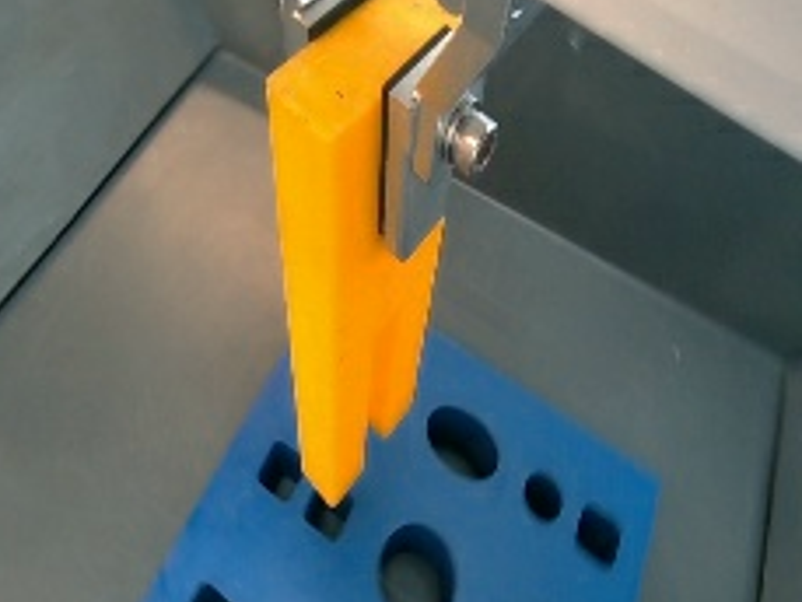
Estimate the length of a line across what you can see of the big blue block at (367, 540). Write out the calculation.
Physical size ≈ 26.5 cm
Edges: (180, 540), (649, 540)
Size in pixels = 649 - 180 = 469 px
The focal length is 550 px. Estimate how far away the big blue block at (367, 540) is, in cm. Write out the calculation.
Distance from the camera = focal length * physical size / size in pixels = 550 * 26.5 / 469 = 31.1 cm
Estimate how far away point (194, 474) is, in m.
0.373
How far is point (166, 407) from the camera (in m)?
0.394
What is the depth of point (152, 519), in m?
0.360
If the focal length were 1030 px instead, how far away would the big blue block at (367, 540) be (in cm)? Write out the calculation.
Distance from the camera = focal length * physical size / size in pixels = 1030 * 26.5 / 469 = 58.2 cm
